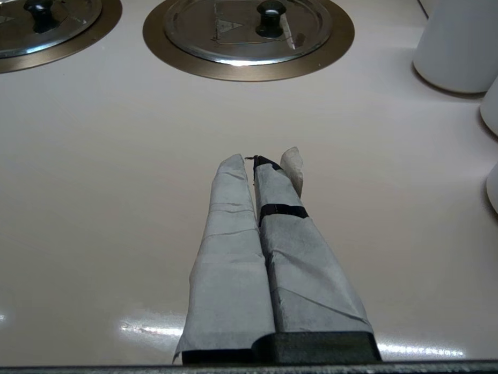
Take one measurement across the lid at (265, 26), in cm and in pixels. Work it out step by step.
True size ≈ 22.6 cm
Endpoints: (164, 26), (331, 26)
Size in pixels = 331 - 164 = 167 px
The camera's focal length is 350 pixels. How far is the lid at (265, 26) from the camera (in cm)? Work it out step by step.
Depth = focal length · true size / size in pixels = 350 · 22.6 / 167 = 47.4 cm
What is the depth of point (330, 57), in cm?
42.7
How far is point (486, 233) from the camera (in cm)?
26.6
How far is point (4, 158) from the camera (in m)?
0.316
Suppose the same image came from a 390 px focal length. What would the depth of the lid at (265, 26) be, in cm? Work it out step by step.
Depth = focal length · true size / size in pixels = 390 · 22.6 / 167 = 52.8 cm
